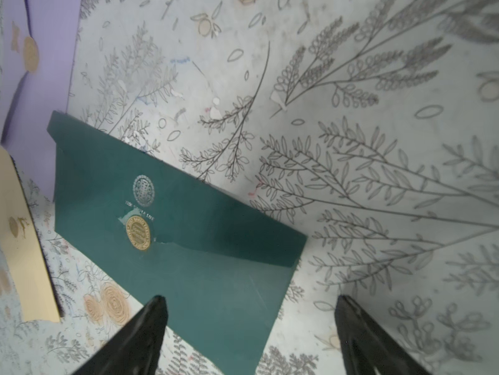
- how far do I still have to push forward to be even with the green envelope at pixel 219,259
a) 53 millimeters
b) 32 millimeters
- b
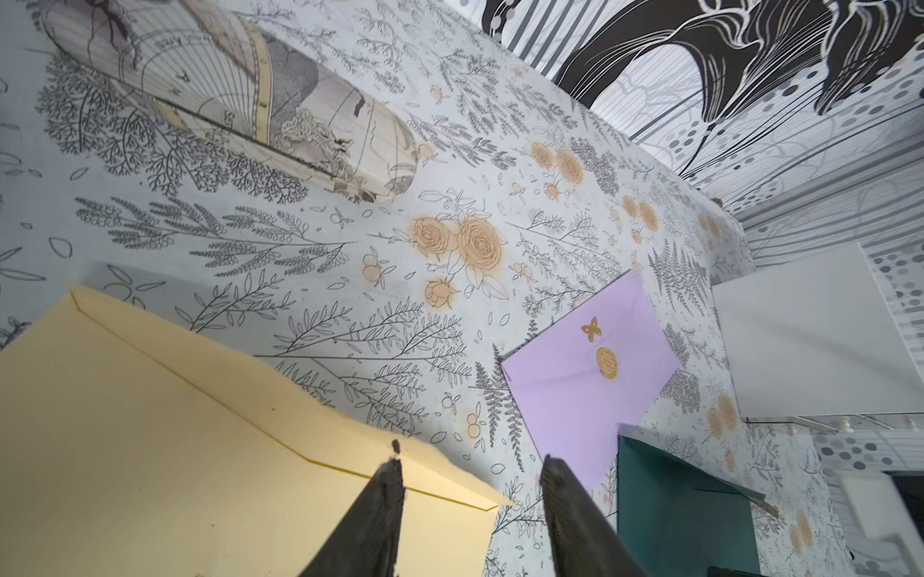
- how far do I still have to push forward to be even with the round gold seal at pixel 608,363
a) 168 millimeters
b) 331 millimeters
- a
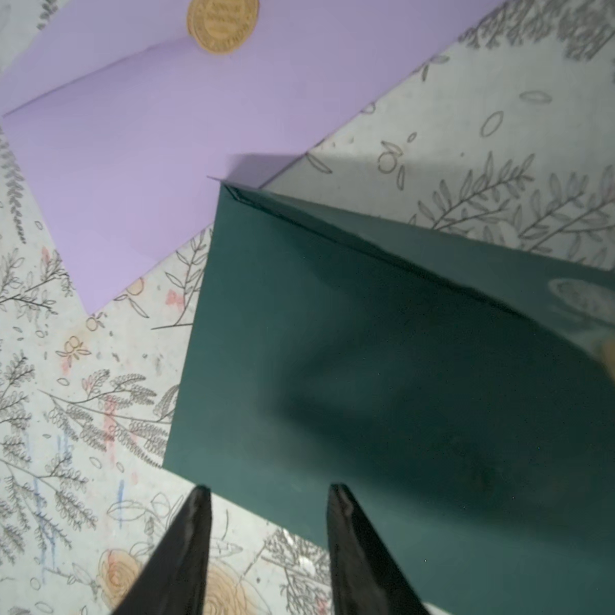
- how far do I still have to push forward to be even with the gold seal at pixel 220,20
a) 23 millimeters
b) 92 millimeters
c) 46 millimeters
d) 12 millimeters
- b
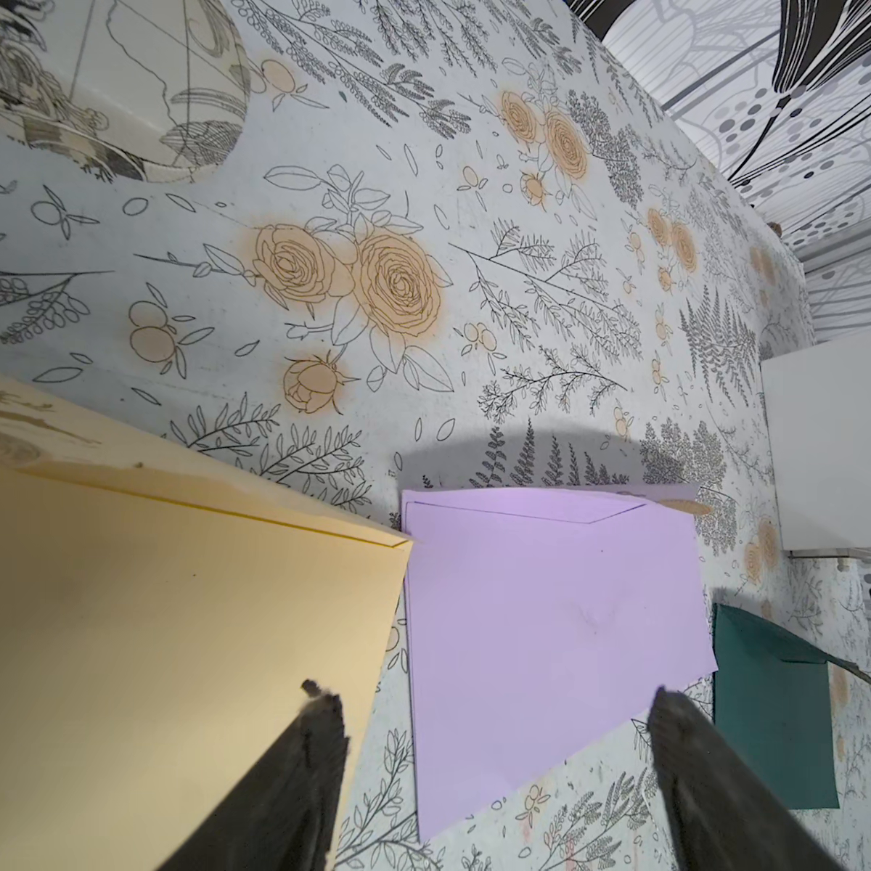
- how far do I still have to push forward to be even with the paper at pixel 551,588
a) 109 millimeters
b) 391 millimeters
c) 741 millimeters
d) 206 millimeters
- a
